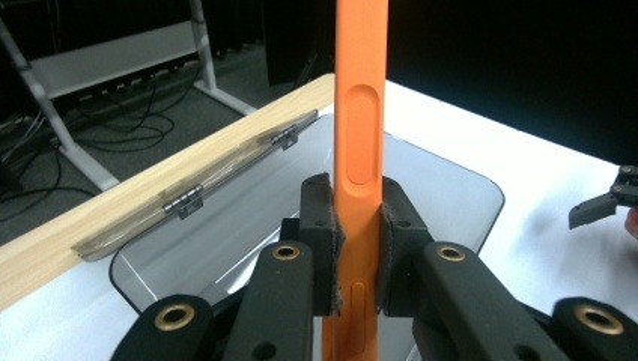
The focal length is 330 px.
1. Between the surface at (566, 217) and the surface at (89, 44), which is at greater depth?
surface at (89, 44)
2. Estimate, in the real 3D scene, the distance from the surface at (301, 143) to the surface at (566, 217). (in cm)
32
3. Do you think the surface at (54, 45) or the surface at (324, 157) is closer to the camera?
surface at (324, 157)
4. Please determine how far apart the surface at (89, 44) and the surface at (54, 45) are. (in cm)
12
